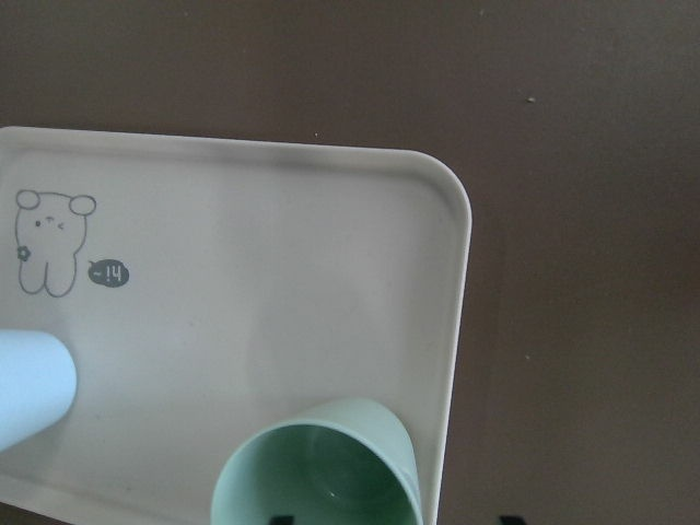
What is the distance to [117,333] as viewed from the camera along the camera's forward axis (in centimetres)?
32.3

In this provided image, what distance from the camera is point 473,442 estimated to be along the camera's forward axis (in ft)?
0.87

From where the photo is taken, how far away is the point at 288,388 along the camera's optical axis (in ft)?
0.96

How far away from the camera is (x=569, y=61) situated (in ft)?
0.86

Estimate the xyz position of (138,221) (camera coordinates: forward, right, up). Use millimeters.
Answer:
(323, -136, 25)

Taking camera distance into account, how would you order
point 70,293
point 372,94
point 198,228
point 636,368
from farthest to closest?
point 70,293 → point 198,228 → point 372,94 → point 636,368

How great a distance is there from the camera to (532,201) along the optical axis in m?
0.26

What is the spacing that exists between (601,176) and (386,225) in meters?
0.11

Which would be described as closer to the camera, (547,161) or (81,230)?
(547,161)

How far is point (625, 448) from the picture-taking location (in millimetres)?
247

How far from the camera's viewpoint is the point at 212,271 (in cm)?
30.8

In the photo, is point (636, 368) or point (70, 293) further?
point (70, 293)

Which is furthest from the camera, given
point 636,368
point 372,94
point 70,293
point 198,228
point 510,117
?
point 70,293

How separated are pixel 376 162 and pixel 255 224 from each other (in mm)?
81

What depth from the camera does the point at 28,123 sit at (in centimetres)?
35.2

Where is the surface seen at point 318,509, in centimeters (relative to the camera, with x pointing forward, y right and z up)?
(26.4, -1.7, -13.0)

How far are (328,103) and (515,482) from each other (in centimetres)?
23.0

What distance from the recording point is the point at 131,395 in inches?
12.53

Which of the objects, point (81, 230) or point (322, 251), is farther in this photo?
point (81, 230)

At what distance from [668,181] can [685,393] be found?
0.337ft

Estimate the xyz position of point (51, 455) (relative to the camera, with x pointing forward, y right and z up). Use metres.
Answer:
(0.332, -0.197, -0.128)

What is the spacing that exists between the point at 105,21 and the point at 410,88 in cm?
21.6

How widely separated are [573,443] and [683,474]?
5.0cm
